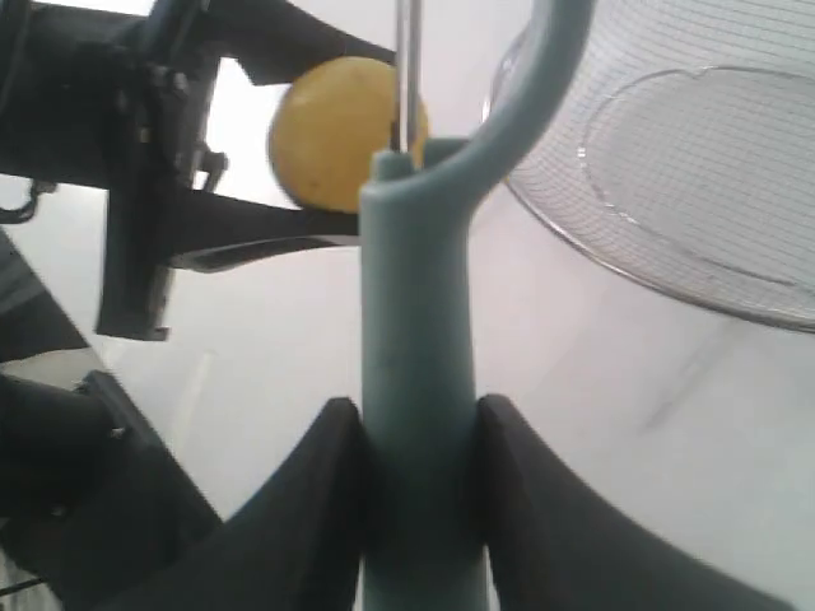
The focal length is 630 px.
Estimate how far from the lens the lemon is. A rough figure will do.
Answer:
22 centimeters
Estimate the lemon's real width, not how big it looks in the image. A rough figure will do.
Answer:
4 centimeters
